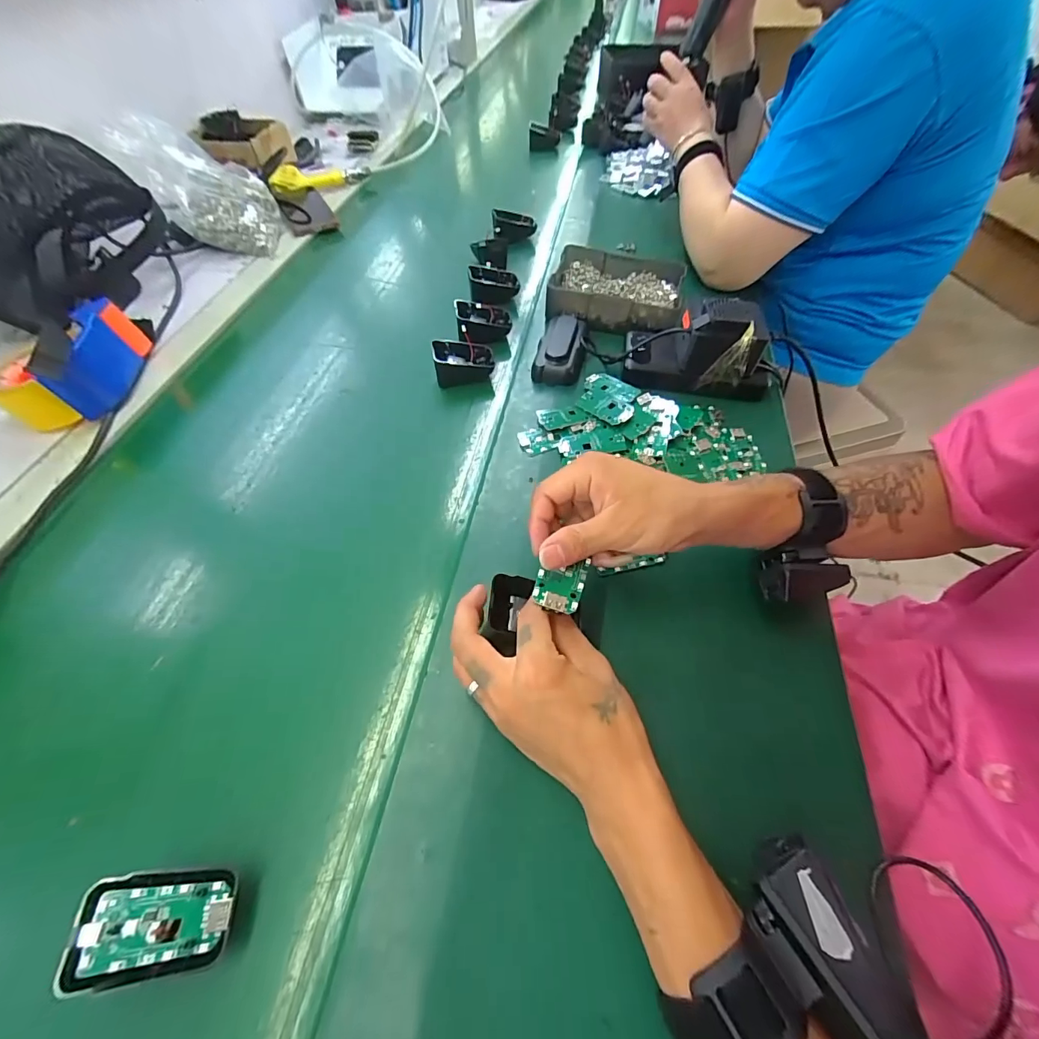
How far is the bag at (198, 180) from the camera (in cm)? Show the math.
Edge pixels: (98, 132), (279, 238)
Actual size ≈ 31.8 cm
Size in pixels = √((279 - 98)² + (238 - 132)²) = 210 px
Focal length ≈ 450 px
Depth = focal length × actual size / size in pixels = 450 × 31.8 / 210 = 68.1 cm
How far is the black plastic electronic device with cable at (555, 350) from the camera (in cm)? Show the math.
Edge pixels: (573, 316), (550, 385)
Actual size ≈ 8.5 cm
Size in pixels = √((573 - 550)² + (385 - 316)²) = 73 px
Depth = focal length × actual size / size in pixels = 450 × 8.5 / 73 = 52.4 cm
